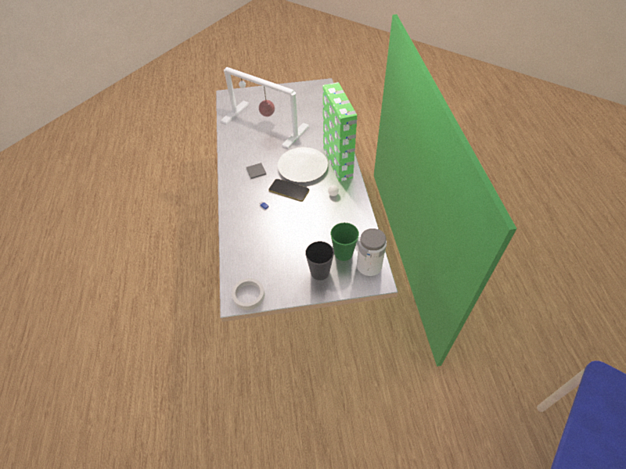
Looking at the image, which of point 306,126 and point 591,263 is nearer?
point 306,126

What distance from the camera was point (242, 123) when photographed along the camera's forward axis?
6.051ft

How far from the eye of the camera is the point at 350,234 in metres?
1.387

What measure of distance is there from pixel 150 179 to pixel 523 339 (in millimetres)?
2188

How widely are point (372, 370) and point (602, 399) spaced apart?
2.738 ft

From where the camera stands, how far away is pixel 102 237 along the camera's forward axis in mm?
2364

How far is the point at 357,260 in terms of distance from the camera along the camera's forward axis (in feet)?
4.412

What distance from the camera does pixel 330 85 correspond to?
1.508 metres

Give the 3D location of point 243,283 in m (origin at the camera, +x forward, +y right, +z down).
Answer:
(1.339, -0.213, 0.150)

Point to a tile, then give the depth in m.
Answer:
(256, 170), 1.656 m

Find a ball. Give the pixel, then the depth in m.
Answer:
(266, 108), 1.728 m

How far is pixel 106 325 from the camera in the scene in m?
2.039

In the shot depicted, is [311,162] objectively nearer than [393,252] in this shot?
Yes

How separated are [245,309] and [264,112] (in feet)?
2.736

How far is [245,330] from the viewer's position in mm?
2007

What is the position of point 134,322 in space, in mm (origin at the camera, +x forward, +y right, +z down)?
(2045, -838, 413)

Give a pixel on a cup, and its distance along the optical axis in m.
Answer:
(319, 255), 1.364 m

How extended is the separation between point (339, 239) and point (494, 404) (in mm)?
1009

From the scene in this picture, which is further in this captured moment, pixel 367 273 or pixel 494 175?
pixel 494 175

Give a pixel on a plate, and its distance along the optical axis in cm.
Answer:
(302,164), 167.7 cm

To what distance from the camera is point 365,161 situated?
8.786 ft
